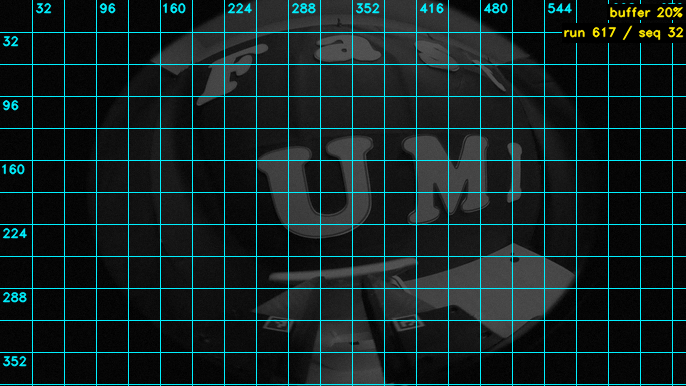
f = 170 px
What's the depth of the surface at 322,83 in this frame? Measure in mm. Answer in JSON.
{"value_mm": 413}
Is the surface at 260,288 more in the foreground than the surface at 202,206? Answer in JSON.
{"value": false}
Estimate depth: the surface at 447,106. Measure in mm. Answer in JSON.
{"value_mm": 419}
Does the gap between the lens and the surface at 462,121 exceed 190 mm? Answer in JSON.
{"value": true}
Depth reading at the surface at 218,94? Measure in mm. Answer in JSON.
{"value_mm": 394}
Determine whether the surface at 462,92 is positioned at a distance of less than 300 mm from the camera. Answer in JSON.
{"value": false}
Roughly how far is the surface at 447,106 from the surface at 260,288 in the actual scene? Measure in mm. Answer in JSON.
{"value_mm": 1080}
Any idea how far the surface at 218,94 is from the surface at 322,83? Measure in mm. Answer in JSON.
{"value_mm": 402}
